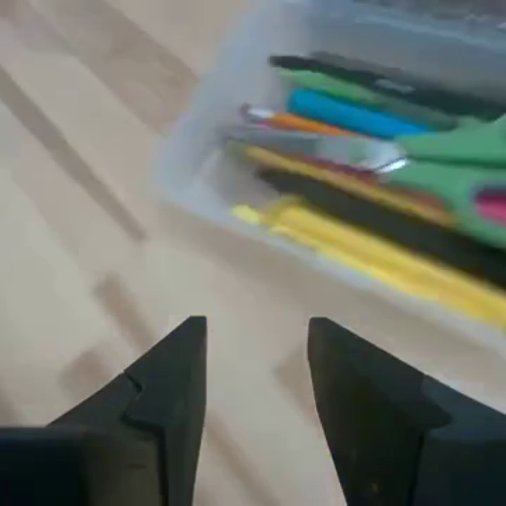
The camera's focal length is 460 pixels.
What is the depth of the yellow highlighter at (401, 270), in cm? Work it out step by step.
Physical size: about 1.9 cm
Endpoints: (394, 287), (410, 251)
Apparent size = sqrt((410 - 394)^2 + (287 - 251)^2) = 39 px
Distance from the camera = focal length * physical size / apparent size = 460 * 1.9 / 39 = 22.4 cm
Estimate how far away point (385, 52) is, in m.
0.261
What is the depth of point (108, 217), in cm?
27.2
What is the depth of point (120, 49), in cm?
31.6
